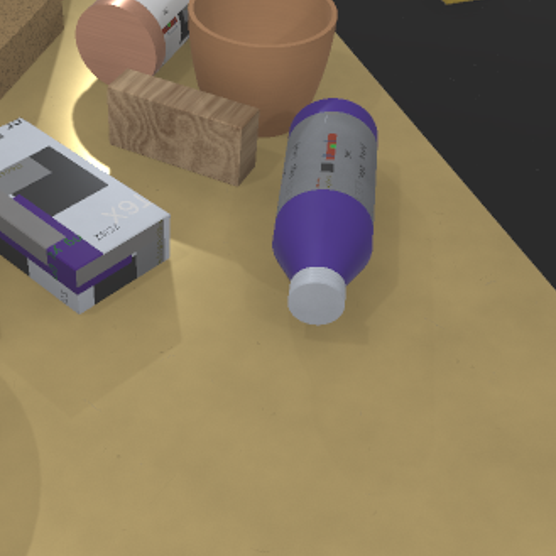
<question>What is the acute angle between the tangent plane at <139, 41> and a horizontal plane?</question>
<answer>90°</answer>
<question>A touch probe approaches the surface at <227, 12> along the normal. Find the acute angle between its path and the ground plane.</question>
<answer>7°</answer>
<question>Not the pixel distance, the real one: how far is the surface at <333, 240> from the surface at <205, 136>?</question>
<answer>5.5 inches</answer>
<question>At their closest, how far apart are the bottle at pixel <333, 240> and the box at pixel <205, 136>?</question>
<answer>0.8 inches</answer>
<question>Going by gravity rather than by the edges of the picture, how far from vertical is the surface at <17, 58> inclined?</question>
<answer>0°</answer>
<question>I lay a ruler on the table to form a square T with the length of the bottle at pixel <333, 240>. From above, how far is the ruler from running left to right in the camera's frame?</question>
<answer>1°</answer>
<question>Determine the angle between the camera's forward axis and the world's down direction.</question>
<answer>49°</answer>
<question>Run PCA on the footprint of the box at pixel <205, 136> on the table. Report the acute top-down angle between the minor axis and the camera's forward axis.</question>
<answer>25°</answer>
